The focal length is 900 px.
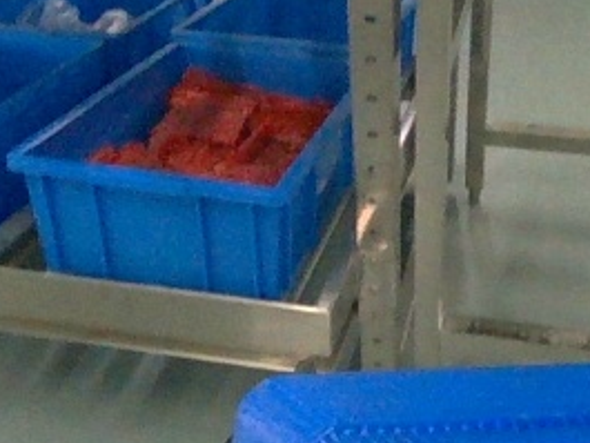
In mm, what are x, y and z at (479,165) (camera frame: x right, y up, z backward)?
(371, 112, -1783)

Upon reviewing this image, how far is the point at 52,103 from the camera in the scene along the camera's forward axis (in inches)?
54.88

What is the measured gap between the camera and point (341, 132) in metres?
1.225

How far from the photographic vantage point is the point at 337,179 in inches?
49.31

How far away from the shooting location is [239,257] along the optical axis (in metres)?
1.105

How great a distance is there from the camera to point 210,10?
5.390 ft

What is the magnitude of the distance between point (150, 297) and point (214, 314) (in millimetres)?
83

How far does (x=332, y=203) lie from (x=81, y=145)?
0.343 meters

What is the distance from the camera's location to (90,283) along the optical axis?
116.6 centimetres

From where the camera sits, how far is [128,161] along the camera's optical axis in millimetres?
1250

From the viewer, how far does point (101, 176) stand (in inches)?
43.17

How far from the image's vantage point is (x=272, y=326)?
1.122 meters

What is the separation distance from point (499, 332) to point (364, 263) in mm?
247

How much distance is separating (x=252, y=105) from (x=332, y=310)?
441mm

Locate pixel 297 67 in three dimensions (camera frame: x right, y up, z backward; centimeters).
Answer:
(0.6, 24.6, -145.8)

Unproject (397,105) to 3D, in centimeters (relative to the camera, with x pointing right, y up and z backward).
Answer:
(12.1, 13.7, -105.5)

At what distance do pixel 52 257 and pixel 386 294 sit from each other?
42.9cm
